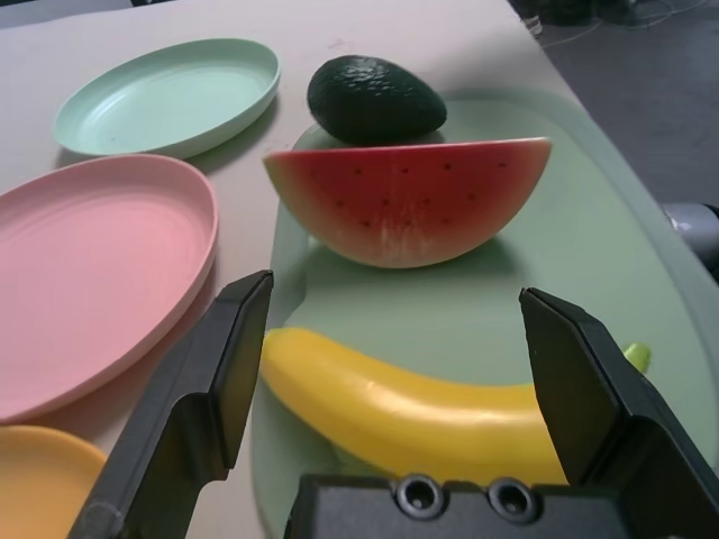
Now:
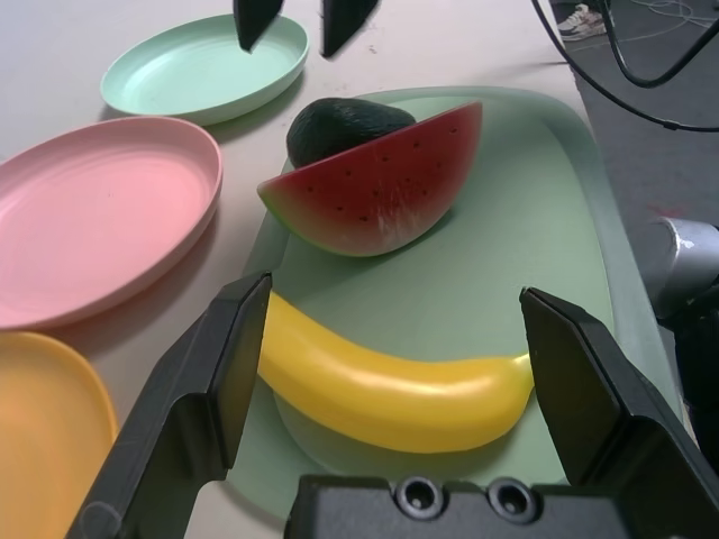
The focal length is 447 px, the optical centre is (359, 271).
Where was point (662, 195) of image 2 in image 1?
hidden
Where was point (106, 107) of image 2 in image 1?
[62, 151]
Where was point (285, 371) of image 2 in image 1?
[360, 427]
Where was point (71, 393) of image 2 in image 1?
[84, 492]
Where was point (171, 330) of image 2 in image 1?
hidden
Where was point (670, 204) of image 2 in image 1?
hidden
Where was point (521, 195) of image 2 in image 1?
[544, 196]
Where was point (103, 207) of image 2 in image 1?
[81, 262]
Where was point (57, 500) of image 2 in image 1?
out of view
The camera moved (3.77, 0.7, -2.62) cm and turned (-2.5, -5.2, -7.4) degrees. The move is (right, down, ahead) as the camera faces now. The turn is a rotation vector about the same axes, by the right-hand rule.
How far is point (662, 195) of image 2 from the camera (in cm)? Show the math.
In image 1: hidden, so can't triangulate
Depth ≈ 134.9 cm
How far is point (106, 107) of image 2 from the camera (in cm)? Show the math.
In image 1: (62, 151)
Lens distortion: small
Without the rotation = (62, 151) rotated by (2.5, 5.2, 7.4) degrees = (132, 103)
Disparity in x = 132 - 106 = 26 px
Pixels from centre = 132 - 359 = -227 px
Depth = (focal length · move right - pixels from centre · move ahead) / disparity = (447 · 3.77 - (-227) · (-2.62)) / 26 = (1685.19 - 594.74) / 26 = 1090.45 / 26 = 41.9 cm
